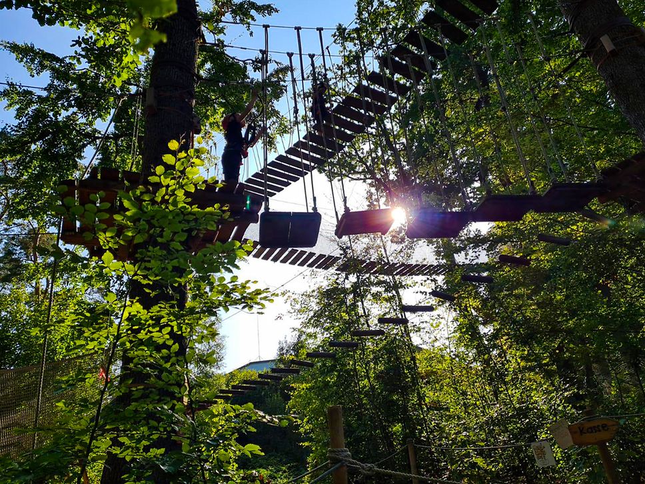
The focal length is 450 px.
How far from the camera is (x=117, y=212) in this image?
9.38 ft

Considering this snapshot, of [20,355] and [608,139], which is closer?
[608,139]

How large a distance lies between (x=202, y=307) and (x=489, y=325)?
775 cm

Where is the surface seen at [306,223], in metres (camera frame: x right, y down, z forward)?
(-0.14, -0.17, 3.98)

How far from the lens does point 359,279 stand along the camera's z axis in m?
8.13

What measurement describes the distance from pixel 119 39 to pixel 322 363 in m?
5.74

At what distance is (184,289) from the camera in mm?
2244

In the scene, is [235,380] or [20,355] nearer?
[20,355]

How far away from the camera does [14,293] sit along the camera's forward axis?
12078 millimetres

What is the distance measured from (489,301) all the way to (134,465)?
26.5 feet

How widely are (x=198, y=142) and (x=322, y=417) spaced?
267 inches

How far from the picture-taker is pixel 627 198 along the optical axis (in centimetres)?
385

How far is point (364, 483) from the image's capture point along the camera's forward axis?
269 inches

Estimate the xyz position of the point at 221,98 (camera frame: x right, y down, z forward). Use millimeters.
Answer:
(-1696, -2412, 7602)

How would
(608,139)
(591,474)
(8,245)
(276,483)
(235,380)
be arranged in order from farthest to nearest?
(235,380)
(8,245)
(608,139)
(591,474)
(276,483)

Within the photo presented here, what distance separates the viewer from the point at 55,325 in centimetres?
171

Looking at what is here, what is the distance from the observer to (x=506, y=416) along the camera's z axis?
5.92 meters

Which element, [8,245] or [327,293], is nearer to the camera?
[327,293]

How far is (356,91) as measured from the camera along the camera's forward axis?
246 inches

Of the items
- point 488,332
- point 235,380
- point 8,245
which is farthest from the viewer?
point 235,380

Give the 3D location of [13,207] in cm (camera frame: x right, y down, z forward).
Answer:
(-529, -59, 775)

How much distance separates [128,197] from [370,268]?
21.0ft

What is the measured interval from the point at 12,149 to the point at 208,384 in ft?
23.3
